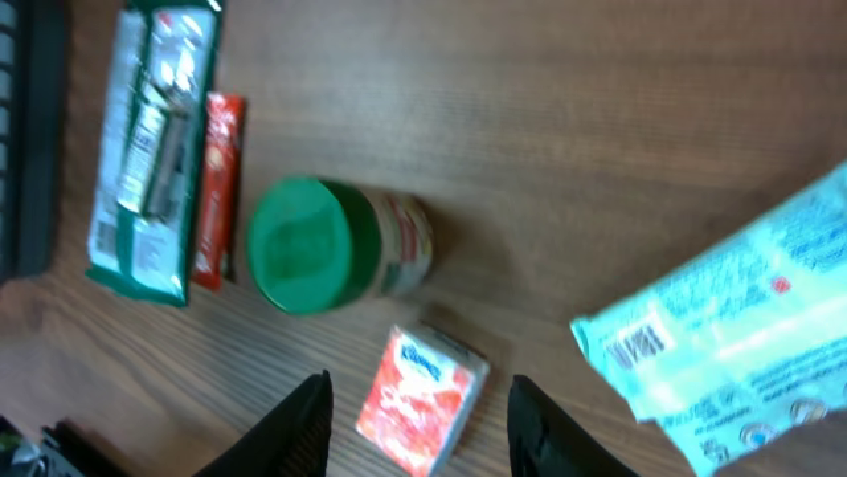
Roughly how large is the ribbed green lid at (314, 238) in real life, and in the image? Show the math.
Physical size: about 6.0 cm
Endpoints: (314, 179), (314, 312)
Size in the image = 312 - 179 = 133 px
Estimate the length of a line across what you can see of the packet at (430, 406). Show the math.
Physical size: about 5.6 cm
Endpoints: (375, 380), (465, 422)
Size in the image = sqrt((465 - 375)^2 + (422 - 380)^2) = 99 px
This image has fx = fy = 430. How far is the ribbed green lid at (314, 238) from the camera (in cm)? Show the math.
Distance from the camera = focal length * physical size / size in the image = 430 * 6.0 / 133 = 19.4 cm
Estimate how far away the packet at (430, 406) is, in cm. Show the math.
Distance from the camera = focal length * physical size / size in the image = 430 * 5.6 / 99 = 24.3 cm
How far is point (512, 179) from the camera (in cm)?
23.5
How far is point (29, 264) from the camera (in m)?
0.484
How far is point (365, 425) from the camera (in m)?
0.253
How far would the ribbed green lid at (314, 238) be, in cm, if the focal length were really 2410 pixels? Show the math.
Distance from the camera = focal length * physical size / size in the image = 2410 * 6.0 / 133 = 108.7 cm
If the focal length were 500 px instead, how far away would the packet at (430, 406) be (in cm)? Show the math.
Distance from the camera = focal length * physical size / size in the image = 500 * 5.6 / 99 = 28.3 cm
